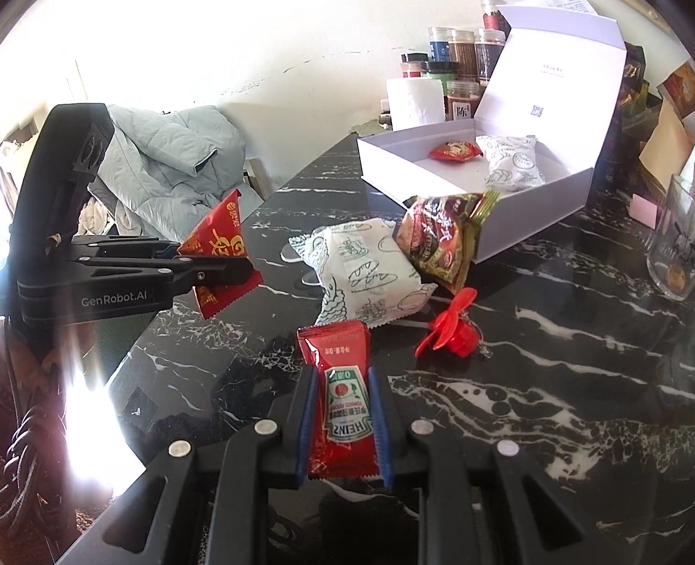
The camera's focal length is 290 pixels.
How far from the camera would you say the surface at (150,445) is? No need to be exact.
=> 155 millimeters
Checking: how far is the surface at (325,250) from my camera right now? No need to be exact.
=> 197 millimeters
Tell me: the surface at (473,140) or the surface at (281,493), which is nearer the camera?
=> the surface at (281,493)
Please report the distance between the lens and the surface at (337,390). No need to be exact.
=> 112 millimeters
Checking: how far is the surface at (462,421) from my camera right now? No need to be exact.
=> 144 millimeters
